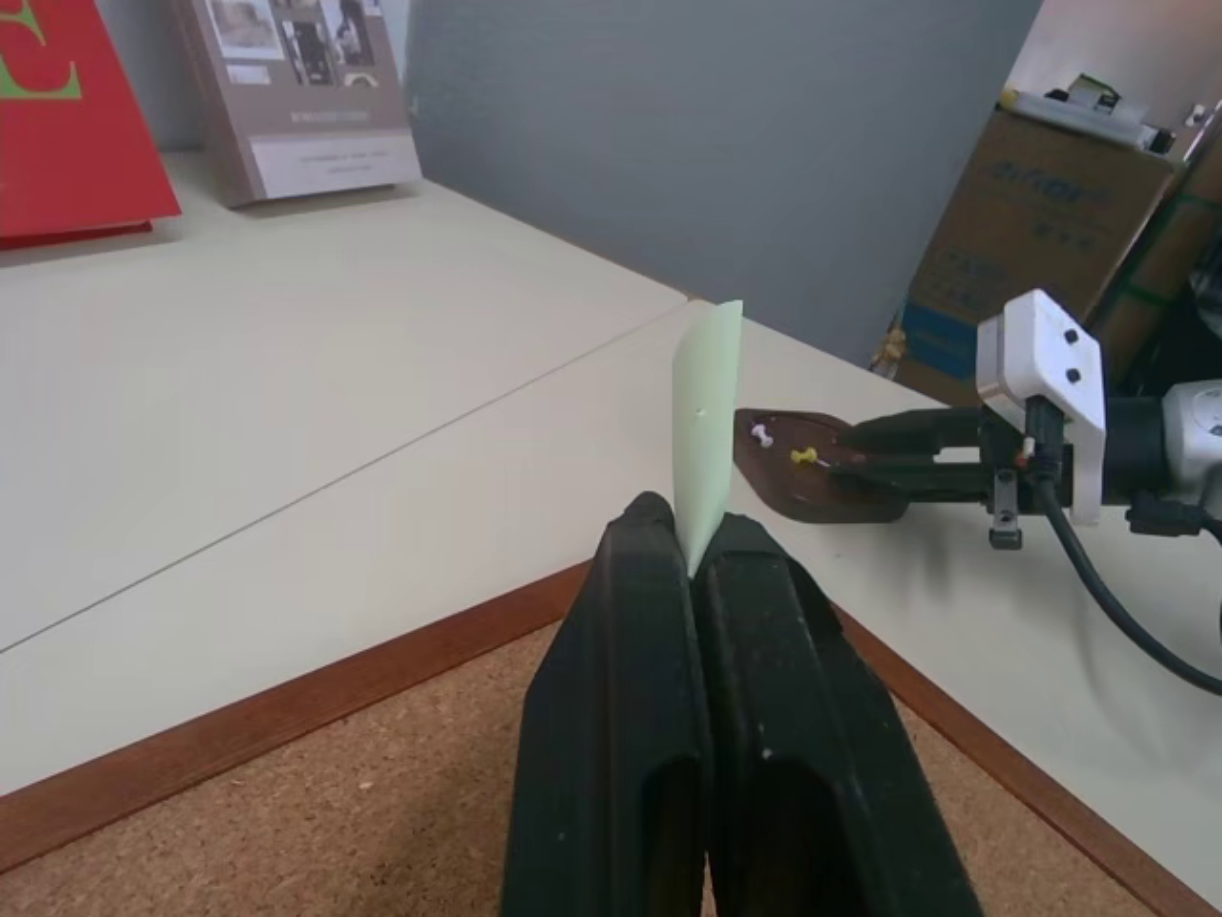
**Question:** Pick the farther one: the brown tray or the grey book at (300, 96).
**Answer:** The grey book

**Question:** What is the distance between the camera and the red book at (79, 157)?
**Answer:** 42.3 centimeters

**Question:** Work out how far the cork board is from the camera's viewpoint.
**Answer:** 19.6 centimeters

